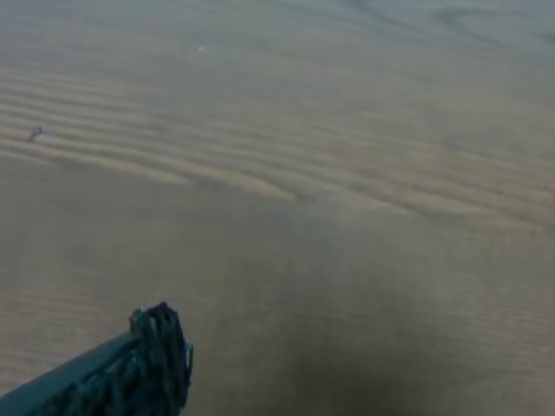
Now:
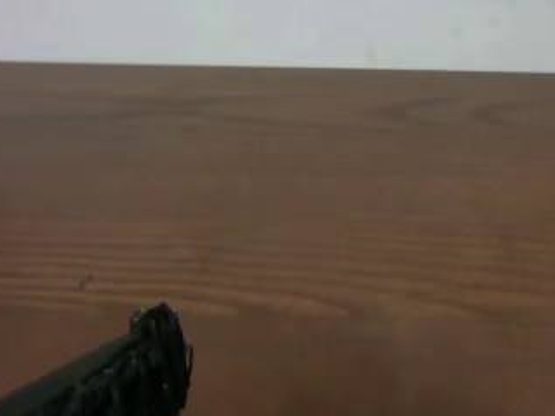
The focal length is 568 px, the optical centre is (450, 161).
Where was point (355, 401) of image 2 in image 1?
[298, 276]
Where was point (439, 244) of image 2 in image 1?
[388, 143]
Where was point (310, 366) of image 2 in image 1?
[258, 241]
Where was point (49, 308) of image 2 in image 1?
[0, 156]
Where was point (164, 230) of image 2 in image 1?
[117, 92]
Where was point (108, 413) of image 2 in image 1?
on the gripper
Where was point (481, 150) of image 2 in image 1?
[438, 56]
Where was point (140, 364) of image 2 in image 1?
on the gripper
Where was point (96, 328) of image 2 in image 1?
[50, 181]
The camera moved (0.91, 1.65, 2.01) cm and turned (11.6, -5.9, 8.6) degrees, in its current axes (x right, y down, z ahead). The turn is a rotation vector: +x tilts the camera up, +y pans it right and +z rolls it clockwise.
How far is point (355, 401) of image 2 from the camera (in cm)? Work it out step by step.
Same point in image 1: (298, 276)
Lens distortion: small
Without the rotation = (298, 276) rotated by (-11.6, 5.9, -8.6) degrees = (380, 417)
Shift in x = 380 − 355 = 25 px
Pixels from centre = 380 − 450 = -70 px
Depth = (focal length × move right − pixels from centre × move ahead) ÷ shift = (568 × 0.91 − (-70) × 2.01) ÷ 25 = (516.88 − (-140.7)) ÷ 25 = 657.58 ÷ 25 = 26.3 cm
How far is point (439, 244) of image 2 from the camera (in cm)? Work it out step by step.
Same point in image 1: (388, 143)
Lens distortion: small
Without the rotation = (388, 143) rotated by (-11.6, 5.9, -8.6) degrees = (453, 264)
Shift in y = 264 − 244 = 20 px
Pixels from centre = 264 − 161 = 103 px
Depth = (focal length × move down − pixels from centre × move ahead) ÷ shift = (568 × 1.65 − 103 × 2.01) ÷ 20 = (937.2 − 207.03) ÷ 20 = 730.17 ÷ 20 = 36.5 cm
